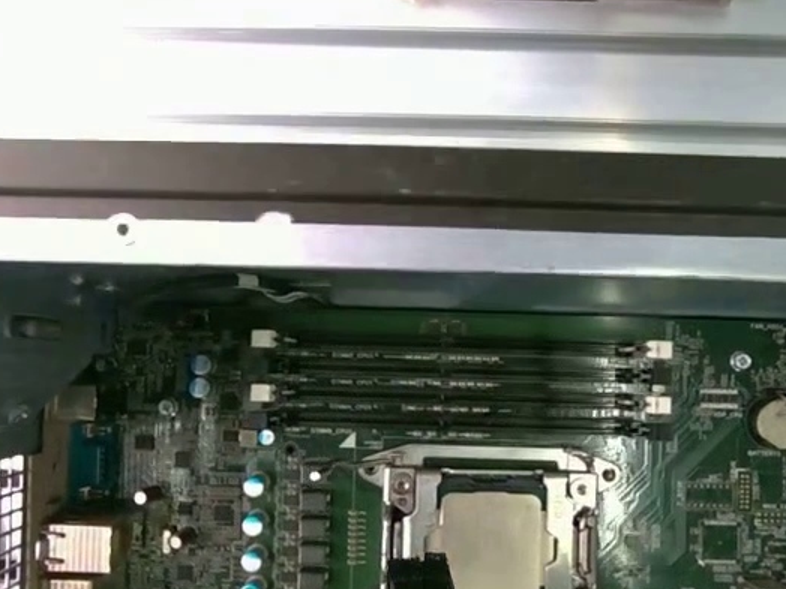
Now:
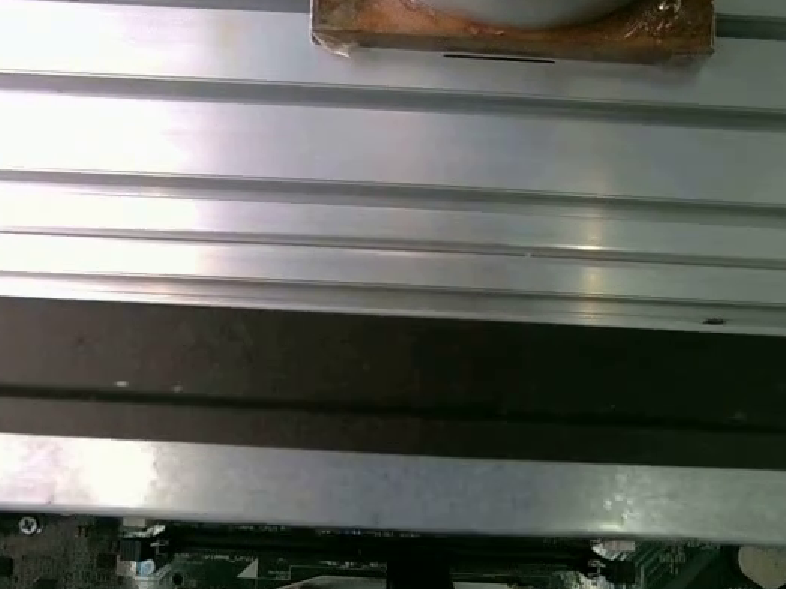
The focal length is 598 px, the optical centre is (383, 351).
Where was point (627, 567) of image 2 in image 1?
[664, 428]
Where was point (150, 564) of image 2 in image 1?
[269, 434]
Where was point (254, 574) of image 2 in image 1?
[352, 444]
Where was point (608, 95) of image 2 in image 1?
[646, 29]
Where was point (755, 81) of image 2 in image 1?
[782, 11]
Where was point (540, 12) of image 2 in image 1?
out of view
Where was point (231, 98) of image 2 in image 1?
[310, 42]
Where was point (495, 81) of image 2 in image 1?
[544, 20]
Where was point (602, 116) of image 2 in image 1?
[640, 48]
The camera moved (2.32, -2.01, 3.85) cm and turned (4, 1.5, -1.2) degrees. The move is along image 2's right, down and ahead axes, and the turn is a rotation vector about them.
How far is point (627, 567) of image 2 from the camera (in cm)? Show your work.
Same point in image 1: (664, 428)
Lens distortion: small
Corrected for the turn = (664, 428) rotated by (-4, -1.5, 1.2) degrees = (646, 475)
Disparity in y = 475 - 567 = -92 px
Pixels from centre = 475 - 351 = 124 px
Depth = (focal length * move down - pixels from centre * move ahead) / disparity = (598 * (-2.01) - 124 * 3.85) / (-92) = (-1201.98 - 477.4) / (-92) = -1679.38 / (-92) = 18.3 cm
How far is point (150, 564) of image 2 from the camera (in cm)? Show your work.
Same point in image 1: (269, 434)
Lens distortion: small
Corrected for the turn = (269, 434) rotated by (-4, -1.5, 1.2) degrees = (249, 475)
Disparity in x = 249 - 150 = 99 px
Pixels from centre = 249 - 383 = -134 px
Depth = (focal length * move right - pixels from centre * move ahead) / disparity = (598 * 2.32 - (-134) * 3.85) / 99 = (1387.36 - (-515.9)) / 99 = 1903.26 / 99 = 19.2 cm
